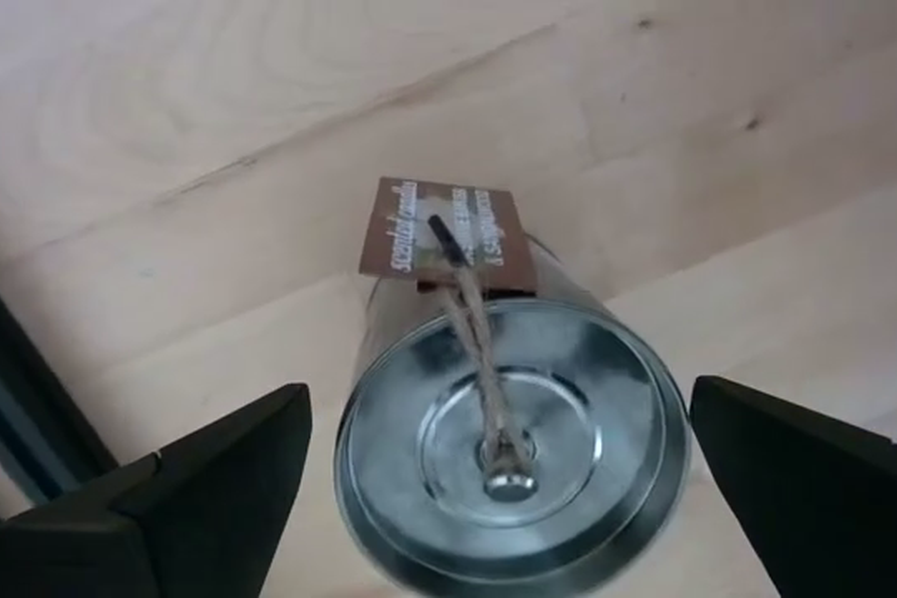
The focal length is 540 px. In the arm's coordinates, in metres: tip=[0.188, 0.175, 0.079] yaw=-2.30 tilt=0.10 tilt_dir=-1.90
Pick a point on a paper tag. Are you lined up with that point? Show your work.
Paper tag: at (500, 231)
Where the gripper would land: (497, 399)
Error right in the picture ≈ 0.002 m
Error up in the picture ≈ 0.031 m
Picture right, in the arm's axes = (cos(yaw), sin(yaw)) = (cos(-2.30), sin(-2.30)) = (-0.666, -0.746)
Picture up, in the arm's axes = (-sin(yaw), cos(yaw)) = (0.746, -0.666)
Move = error right × picture right + error up × picture up = 0.002 × (-0.666, -0.746) + 0.031 × (0.746, -0.666) = (0.022, -0.022) m
New position = tip + move = (0.188, 0.175) + (0.022, -0.022) = (0.210, 0.153) m
Length of the move = √(0.022² + (-0.022)²) = 0.031 m
Lined up (within 0.02 m)? 0.031 ≥ 0.02, so no
